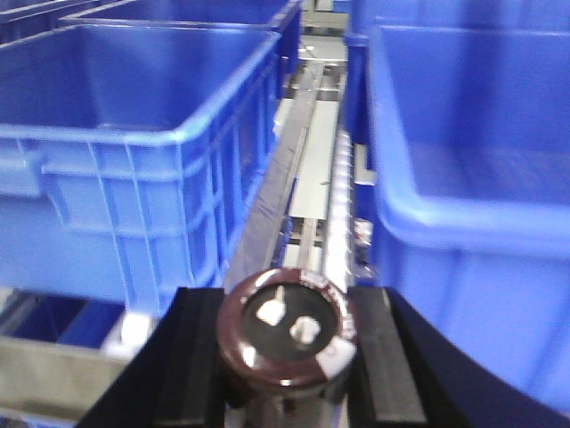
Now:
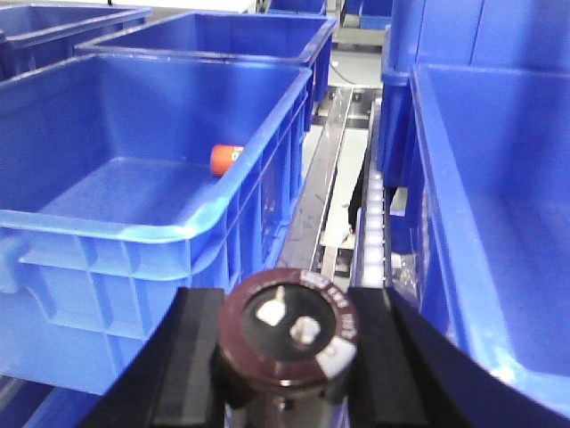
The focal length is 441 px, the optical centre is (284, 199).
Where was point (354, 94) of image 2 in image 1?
[325, 67]
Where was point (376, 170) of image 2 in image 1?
[343, 130]
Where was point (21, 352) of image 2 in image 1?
[39, 261]
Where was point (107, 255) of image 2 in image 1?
[113, 161]
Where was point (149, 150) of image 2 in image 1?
[133, 115]
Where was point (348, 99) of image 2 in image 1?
[319, 71]
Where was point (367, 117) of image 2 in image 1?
[337, 89]
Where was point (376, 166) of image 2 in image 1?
[343, 127]
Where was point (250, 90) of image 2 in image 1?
[225, 54]
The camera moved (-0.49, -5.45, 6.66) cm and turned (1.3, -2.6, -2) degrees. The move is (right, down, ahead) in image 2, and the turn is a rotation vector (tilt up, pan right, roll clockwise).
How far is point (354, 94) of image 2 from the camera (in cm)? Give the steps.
In image 1: (325, 67)
Lens distortion: small
With the camera's turn undone = (325, 67) rotated by (-1.3, 2.6, 2) degrees = (349, 79)
Disparity in y = 79 − 94 = -15 px
Pixels from centre = 79 − 199 = -120 px
Depth = (focal length × move down − pixels from centre × move ahead) / disparity = (441 × (-5.45) − (-120) × 6.66) / (-15) = (-2403.45 − (-799.2)) / (-15) = -1604.25 / (-15) = 107.0 cm
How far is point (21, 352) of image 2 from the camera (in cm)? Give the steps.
In image 1: (39, 261)
Lens distortion: small
With the camera's turn undone = (39, 261) rotated by (-1.3, 2.6, 2) degrees = (62, 262)
Disparity in y = 262 − 352 = -90 px
Pixels from centre = 262 − 199 = 63 px
Depth = (focal length × move down − pixels from centre × move ahead) / disparity = (441 × (-5.45) − 63 × 6.66) / (-90) = (-2403.45 − 419.58) / (-90) = -2823.03 / (-90) = 31.4 cm
